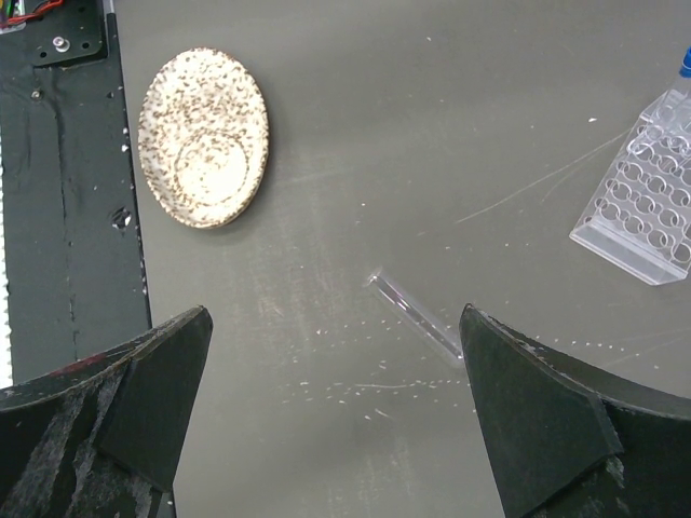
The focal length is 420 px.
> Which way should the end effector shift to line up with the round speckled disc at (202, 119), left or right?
Left.
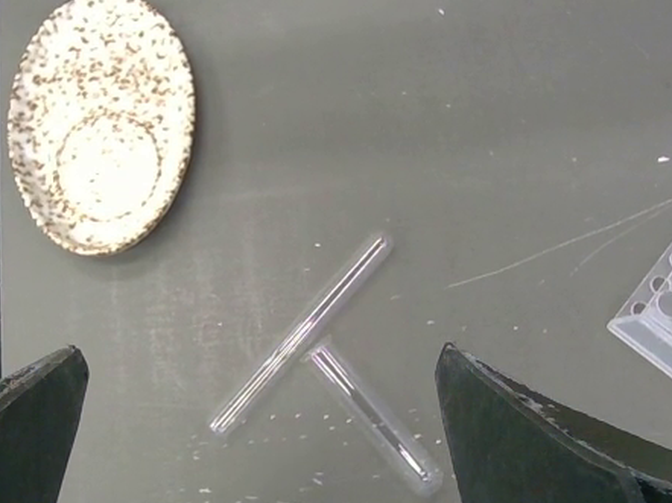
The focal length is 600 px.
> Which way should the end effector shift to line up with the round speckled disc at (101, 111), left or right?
Left.
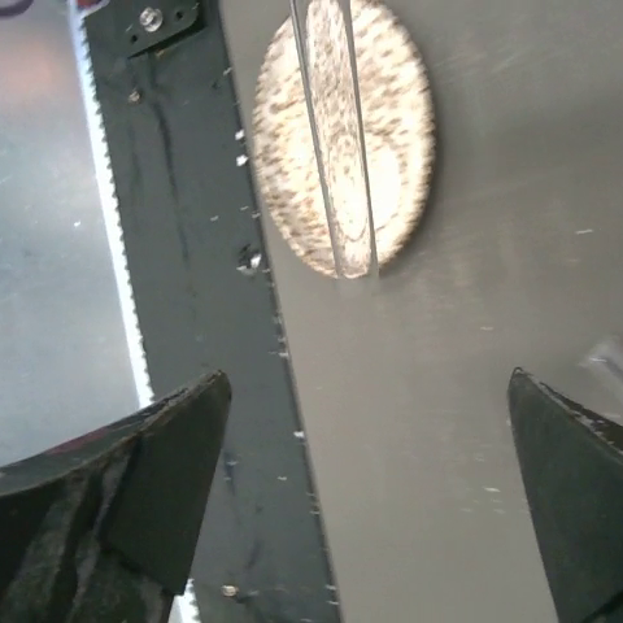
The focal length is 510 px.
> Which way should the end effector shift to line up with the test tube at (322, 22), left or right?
Left.
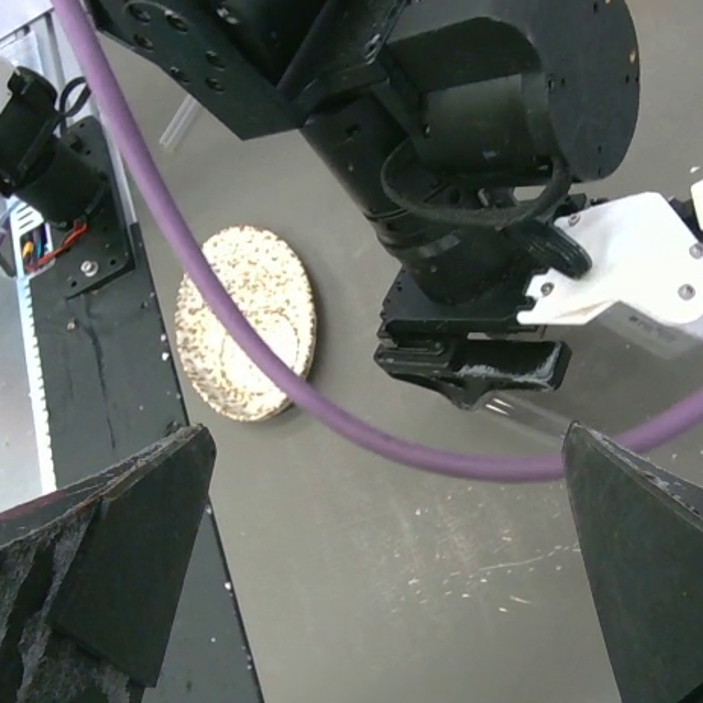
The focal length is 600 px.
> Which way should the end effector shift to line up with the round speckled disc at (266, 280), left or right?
Left.
